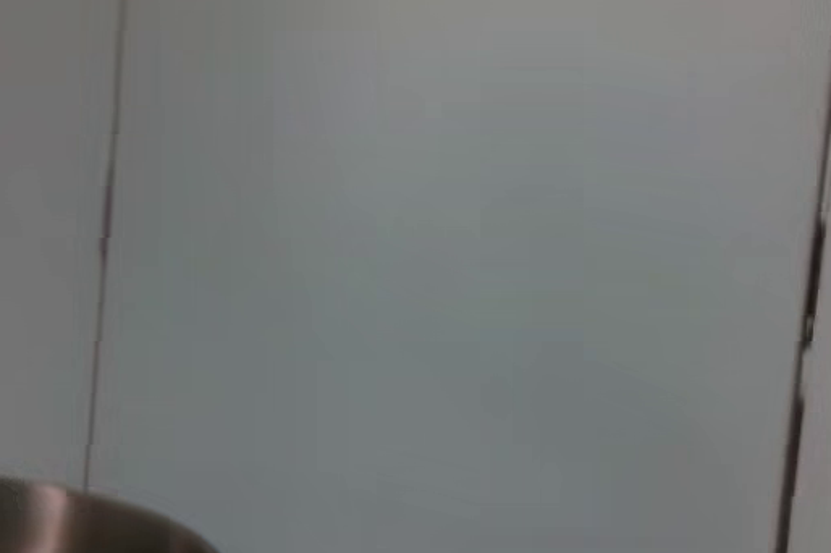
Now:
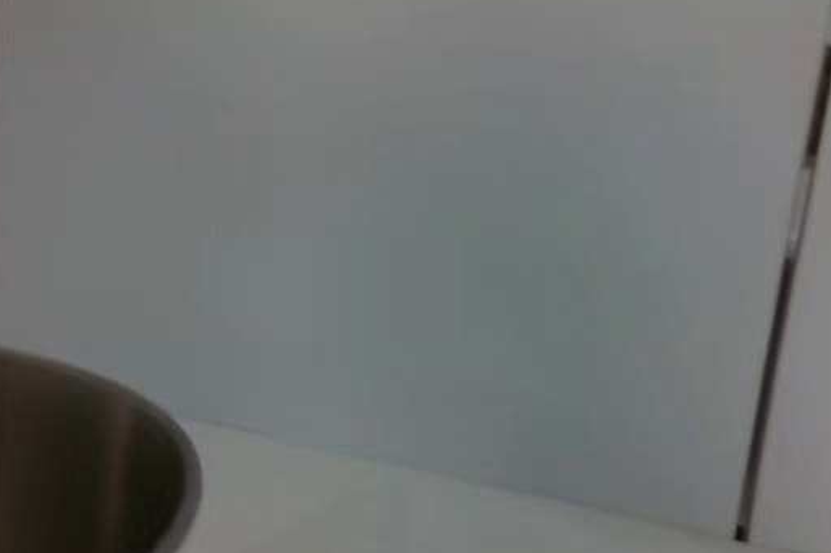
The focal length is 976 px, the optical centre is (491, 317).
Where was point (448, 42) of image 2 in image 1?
[490, 219]
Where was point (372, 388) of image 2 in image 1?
[423, 525]
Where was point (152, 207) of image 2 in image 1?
[238, 361]
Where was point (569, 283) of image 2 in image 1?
[598, 430]
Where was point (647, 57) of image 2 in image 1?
[660, 231]
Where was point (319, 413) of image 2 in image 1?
[375, 547]
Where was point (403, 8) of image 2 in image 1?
[452, 192]
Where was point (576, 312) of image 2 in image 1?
[604, 456]
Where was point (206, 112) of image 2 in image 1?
[286, 279]
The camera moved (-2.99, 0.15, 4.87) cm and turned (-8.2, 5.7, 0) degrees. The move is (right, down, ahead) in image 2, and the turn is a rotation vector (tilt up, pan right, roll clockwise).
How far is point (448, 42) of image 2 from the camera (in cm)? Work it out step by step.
Same point in image 1: (490, 219)
Lens distortion: small
Corrected for the turn = (490, 219) rotated by (8.2, -5.7, 0) degrees = (391, 74)
Parallax in x = 391 - 448 = -57 px
Pixels from centre = 391 - 491 = -100 px
Depth = (focal length * move right - pixels from centre * move ahead) / parallax = (976 * (-2.99) - (-100) * 4.87) / (-57) = (-2918.24 - (-487)) / (-57) = -2431.24 / (-57) = 42.7 cm
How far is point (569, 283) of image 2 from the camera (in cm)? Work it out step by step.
Same point in image 1: (598, 430)
Lens distortion: small
Corrected for the turn = (598, 430) rotated by (8.2, -5.7, 0) degrees = (500, 289)
Parallax in x = 500 - 569 = -69 px
Pixels from centre = 500 - 491 = 9 px
Depth = (focal length * move right - pixels from centre * move ahead) / parallax = (976 * (-2.99) - 9 * 4.87) / (-69) = (-2918.24 - 43.83) / (-69) = -2962.07 / (-69) = 42.9 cm
